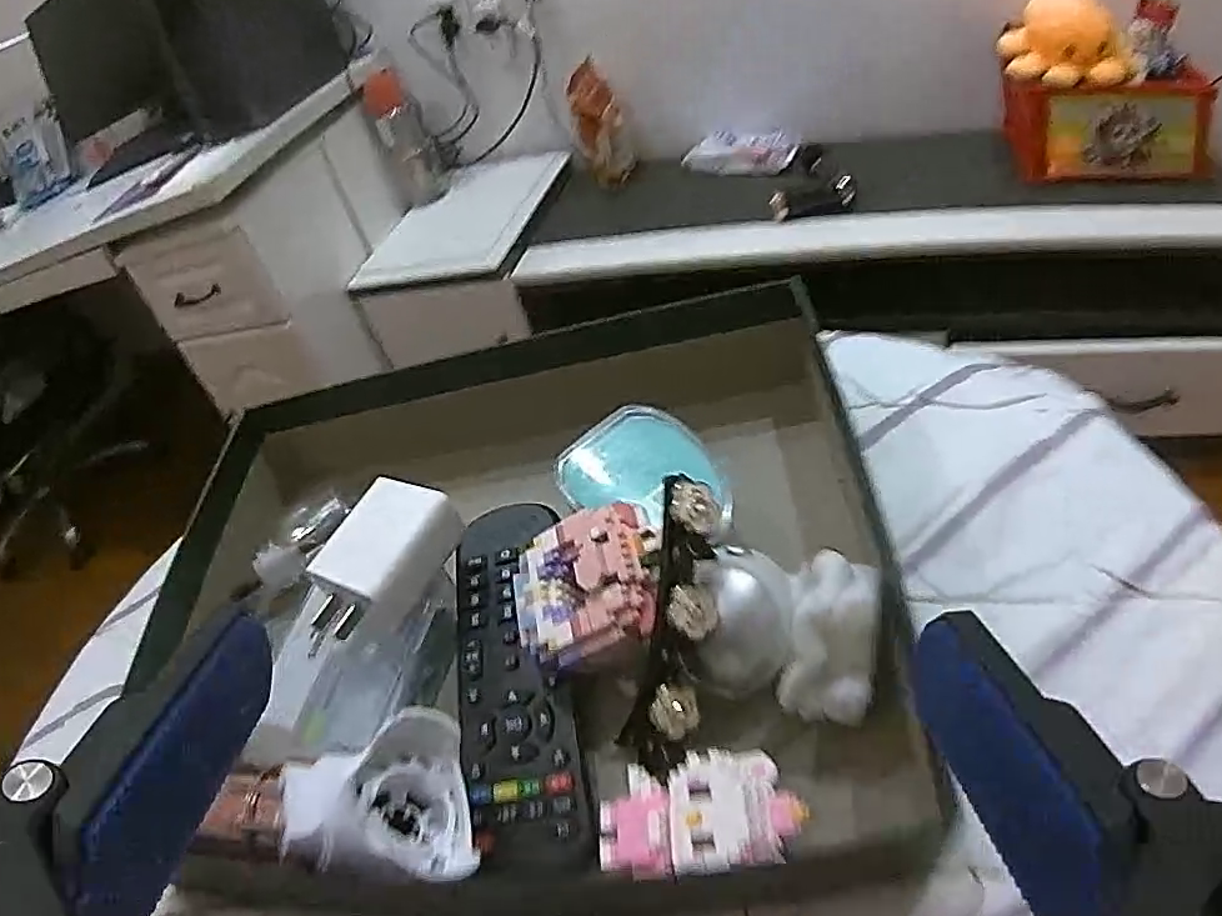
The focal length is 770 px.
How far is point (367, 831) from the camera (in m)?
0.189
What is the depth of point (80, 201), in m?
1.409
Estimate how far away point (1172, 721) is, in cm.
17.6
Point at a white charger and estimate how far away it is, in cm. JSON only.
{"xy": [384, 557], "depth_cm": 26.1}
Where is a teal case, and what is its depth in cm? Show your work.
Pixel: (640, 464)
Edges: (557, 483), (709, 451)
Apparent span = sqrt((709 - 557)**2 + (483 - 451)**2) = 155 px
Actual span ~ 5.9 cm
Distance = focal length * actual span / apparent span = 770 * 5.9 / 155 = 29.3 cm
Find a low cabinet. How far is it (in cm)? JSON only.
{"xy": [890, 220], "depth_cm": 100.4}
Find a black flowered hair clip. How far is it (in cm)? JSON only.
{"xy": [677, 607], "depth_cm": 22.4}
